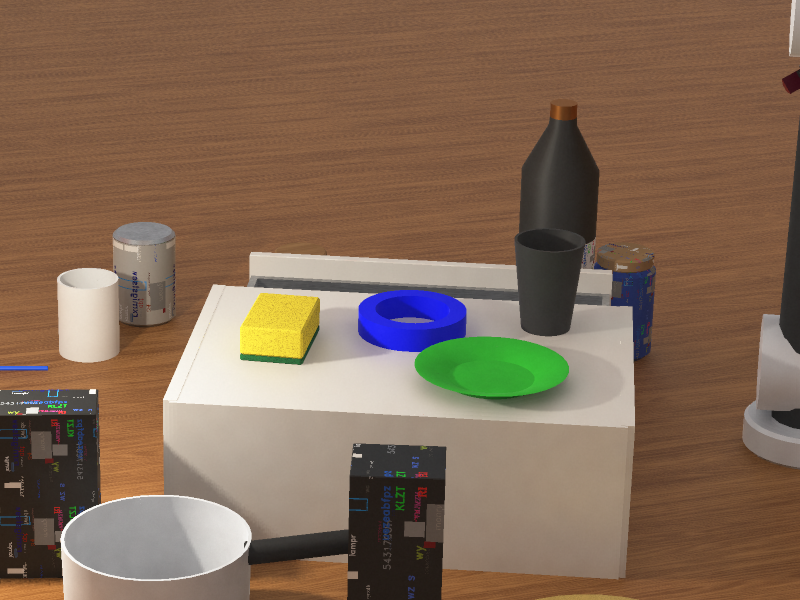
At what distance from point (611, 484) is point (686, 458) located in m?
0.314

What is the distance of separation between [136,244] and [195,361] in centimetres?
49.0

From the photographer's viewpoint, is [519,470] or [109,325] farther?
[109,325]

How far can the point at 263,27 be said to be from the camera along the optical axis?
417.5 centimetres

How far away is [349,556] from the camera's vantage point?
79.92 inches

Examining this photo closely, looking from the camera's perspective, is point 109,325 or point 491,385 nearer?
point 491,385

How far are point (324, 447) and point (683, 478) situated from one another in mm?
440

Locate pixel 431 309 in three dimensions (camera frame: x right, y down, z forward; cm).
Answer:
(3.2, 1.0, 247.8)

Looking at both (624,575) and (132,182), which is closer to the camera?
(624,575)

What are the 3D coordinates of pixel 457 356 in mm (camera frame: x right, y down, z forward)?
(57, 56, 2370)

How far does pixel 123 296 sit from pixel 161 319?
53 millimetres

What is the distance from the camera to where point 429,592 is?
6.693ft

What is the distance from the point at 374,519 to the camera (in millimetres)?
2017

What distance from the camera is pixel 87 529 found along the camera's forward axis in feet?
7.212

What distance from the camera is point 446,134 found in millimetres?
3619

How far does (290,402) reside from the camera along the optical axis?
2277 mm

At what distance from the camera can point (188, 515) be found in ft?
7.314
